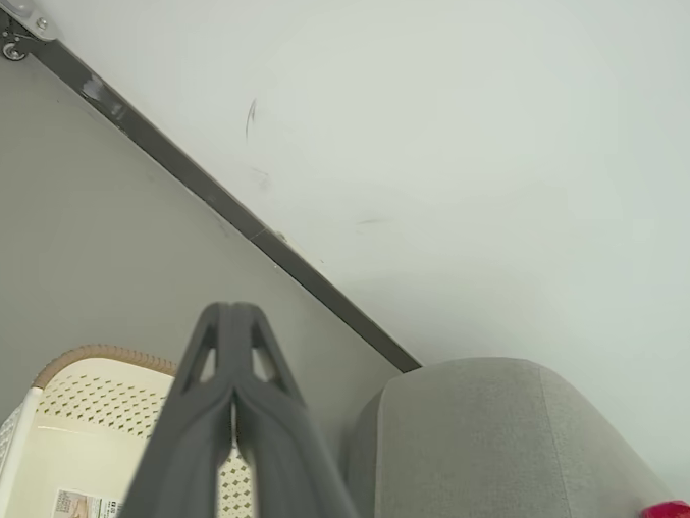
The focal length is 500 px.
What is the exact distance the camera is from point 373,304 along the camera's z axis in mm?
1031

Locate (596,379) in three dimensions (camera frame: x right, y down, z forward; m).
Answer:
(0.490, 0.238, 1.101)

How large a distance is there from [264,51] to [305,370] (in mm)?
522

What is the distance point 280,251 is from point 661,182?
1.932 ft

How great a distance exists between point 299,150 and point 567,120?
14.86 inches

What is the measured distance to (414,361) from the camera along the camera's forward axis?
3.678ft

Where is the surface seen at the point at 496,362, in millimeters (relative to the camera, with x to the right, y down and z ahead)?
(207, 144, 752)

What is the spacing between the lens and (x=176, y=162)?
32.63 inches

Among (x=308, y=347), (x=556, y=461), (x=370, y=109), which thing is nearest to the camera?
(x=556, y=461)

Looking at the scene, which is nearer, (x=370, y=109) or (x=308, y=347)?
(x=370, y=109)

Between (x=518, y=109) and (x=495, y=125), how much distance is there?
0.035m

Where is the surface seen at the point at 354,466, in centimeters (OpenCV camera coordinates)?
(1.3, 30.7, 76.4)

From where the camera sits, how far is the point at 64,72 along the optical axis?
728mm

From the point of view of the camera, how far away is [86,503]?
0.491m

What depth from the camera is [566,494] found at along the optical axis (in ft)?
1.942

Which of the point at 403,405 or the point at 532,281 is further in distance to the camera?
the point at 532,281

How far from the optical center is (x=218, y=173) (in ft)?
2.789

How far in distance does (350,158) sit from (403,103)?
0.390 ft

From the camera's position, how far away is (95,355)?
410mm

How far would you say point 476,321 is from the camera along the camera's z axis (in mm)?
1030

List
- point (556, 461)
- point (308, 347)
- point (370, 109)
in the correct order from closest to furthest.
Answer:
point (556, 461)
point (370, 109)
point (308, 347)

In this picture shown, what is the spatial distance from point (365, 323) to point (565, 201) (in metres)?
0.424
